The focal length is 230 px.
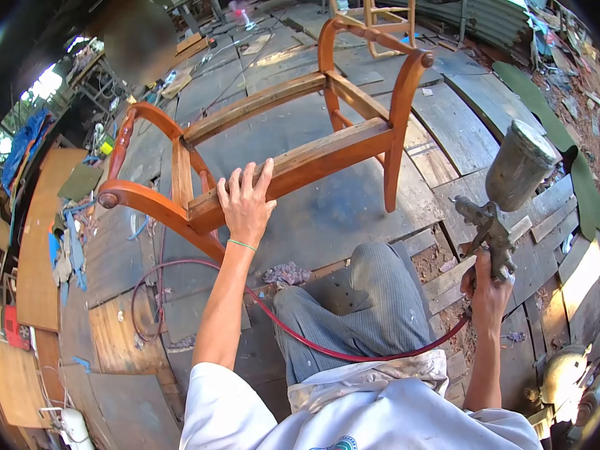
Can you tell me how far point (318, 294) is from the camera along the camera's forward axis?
73.9 cm

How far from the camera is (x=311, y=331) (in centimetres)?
53.5

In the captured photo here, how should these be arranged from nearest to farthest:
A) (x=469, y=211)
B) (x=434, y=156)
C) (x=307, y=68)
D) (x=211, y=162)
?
(x=469, y=211), (x=434, y=156), (x=211, y=162), (x=307, y=68)

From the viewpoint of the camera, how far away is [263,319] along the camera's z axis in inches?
29.02

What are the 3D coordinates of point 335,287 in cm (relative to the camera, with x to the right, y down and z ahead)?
(11.8, 20.6, 73.5)

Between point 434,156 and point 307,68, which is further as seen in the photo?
point 307,68

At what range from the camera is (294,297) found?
62.6 cm

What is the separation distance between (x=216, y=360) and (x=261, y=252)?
54.9cm

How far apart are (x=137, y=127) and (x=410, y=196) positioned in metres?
2.245

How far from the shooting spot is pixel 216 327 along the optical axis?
1.044ft

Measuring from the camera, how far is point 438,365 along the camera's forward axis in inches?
14.46

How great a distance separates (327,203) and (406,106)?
520 millimetres

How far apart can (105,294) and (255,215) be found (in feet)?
4.175

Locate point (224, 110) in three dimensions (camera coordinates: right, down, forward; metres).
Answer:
(-0.223, -0.339, 0.595)

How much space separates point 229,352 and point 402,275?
1.294 ft

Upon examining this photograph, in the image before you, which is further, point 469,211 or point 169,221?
point 169,221

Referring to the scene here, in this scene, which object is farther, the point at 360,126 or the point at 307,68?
the point at 307,68

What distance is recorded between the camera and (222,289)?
35.5 cm

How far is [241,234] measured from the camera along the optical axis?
1.340 ft

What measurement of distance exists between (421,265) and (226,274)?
2.323 ft

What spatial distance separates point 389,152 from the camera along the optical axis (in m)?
0.509

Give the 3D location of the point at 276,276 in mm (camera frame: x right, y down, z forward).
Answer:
(-78, 171, 759)

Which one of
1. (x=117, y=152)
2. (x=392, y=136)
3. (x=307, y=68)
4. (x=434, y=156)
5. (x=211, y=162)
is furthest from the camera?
(x=307, y=68)
